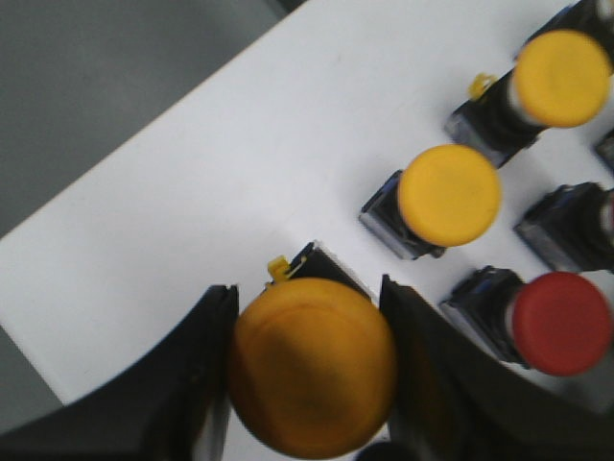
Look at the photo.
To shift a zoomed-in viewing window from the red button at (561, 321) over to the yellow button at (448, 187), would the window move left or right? left
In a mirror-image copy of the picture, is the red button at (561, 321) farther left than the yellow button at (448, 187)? yes
